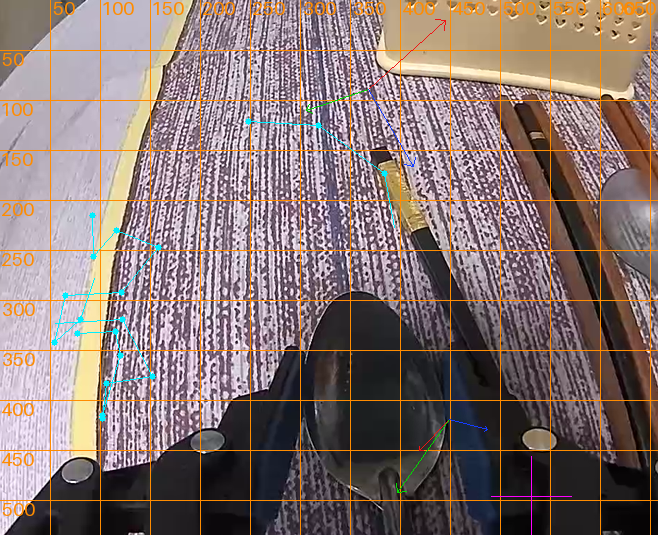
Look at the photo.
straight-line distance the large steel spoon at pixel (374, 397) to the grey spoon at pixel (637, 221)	10.6 centimeters
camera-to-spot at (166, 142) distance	18.7 centimeters
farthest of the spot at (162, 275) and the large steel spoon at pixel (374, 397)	the spot at (162, 275)
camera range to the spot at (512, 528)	6.3 centimeters
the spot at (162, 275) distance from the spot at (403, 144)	10.4 centimeters
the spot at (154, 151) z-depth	18.5 centimeters
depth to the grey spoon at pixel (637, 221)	12.6 centimeters
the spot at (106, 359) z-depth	13.8 centimeters
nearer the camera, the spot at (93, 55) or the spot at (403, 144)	the spot at (403, 144)
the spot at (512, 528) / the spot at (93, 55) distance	32.2 centimeters
